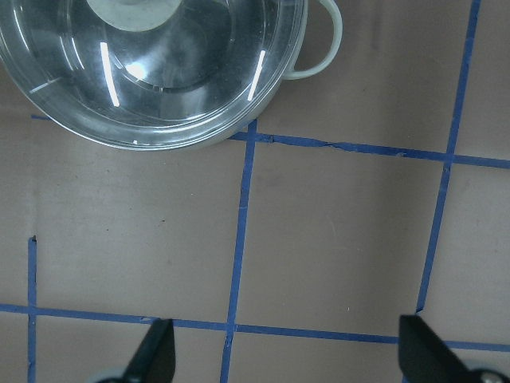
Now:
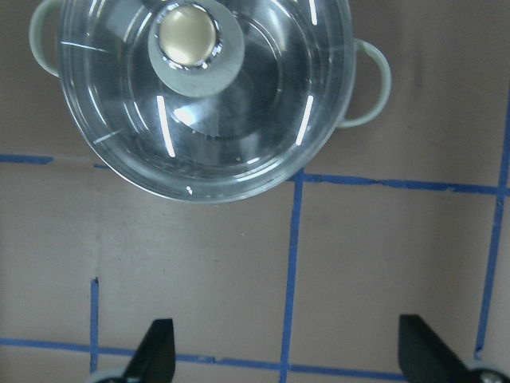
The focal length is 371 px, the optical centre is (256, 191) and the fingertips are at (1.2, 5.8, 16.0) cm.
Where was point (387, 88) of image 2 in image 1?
[338, 39]
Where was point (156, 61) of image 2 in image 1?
out of view
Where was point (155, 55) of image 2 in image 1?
out of view
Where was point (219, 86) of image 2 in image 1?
[158, 21]
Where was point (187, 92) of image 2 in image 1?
[122, 26]
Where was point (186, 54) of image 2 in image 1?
out of view
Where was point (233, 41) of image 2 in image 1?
out of view
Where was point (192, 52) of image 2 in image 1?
out of view
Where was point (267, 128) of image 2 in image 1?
[218, 81]
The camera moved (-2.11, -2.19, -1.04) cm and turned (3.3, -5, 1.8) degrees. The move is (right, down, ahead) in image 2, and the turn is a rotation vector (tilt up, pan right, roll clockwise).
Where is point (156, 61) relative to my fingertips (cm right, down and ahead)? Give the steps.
Same point in image 1: out of view, so can't triangulate
Depth by eye ≈ 26.5 cm
Right of the camera = (x - centre x) * depth / focal length = (156 - 256) * 26.5 / 371 = -7.1 cm
Down from the camera = (y - centre y) * depth / focal length = (61 - 191) * 26.5 / 371 = -9.3 cm
Offset = (right, down, depth) - fingertips = (-7.1, -9.3, 26.5) - (1.2, 5.8, 16.0) = (-8.3, -15.1, 10.5) cm
Between the fingers? no
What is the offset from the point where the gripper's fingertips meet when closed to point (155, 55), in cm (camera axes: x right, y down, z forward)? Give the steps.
Same point in image 1: out of view, so can't triangulate
Depth by eye ≈ 26.5 cm
Right of the camera = (x - centre x) * depth / focal length = (155 - 256) * 26.5 / 371 = -7.2 cm
Down from the camera = (y - centre y) * depth / focal length = (55 - 191) * 26.5 / 371 = -9.7 cm
Offset = (right, down, depth) - fingertips = (-7.2, -9.7, 26.5) - (1.2, 5.8, 16.0) = (-8.4, -15.5, 10.5) cm
Between the fingers? no
